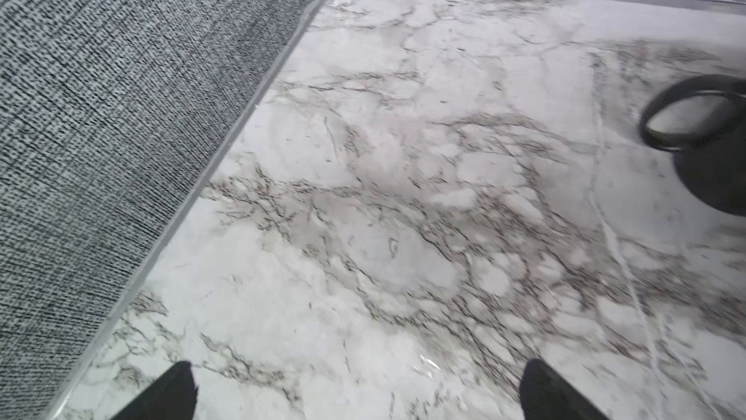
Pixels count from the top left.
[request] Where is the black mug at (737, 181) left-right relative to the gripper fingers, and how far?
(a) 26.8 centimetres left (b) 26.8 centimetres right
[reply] b
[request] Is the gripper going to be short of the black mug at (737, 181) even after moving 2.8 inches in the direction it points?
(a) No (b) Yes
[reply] b
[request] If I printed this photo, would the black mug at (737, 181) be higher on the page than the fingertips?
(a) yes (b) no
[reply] a
